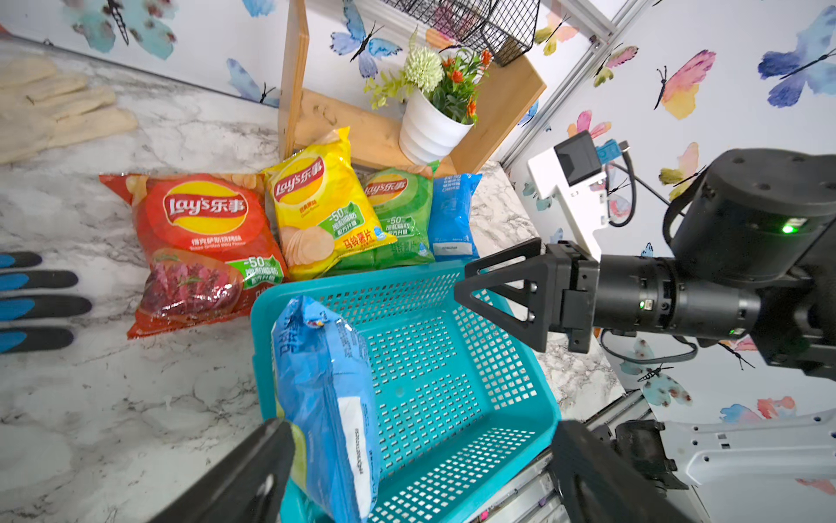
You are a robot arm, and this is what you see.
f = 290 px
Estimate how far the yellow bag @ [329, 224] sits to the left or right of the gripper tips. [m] 0.122 m left
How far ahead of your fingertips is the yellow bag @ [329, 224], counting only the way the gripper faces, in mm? 306 mm
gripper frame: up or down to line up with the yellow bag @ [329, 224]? down
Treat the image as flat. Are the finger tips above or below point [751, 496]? above
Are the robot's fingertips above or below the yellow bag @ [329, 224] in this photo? below
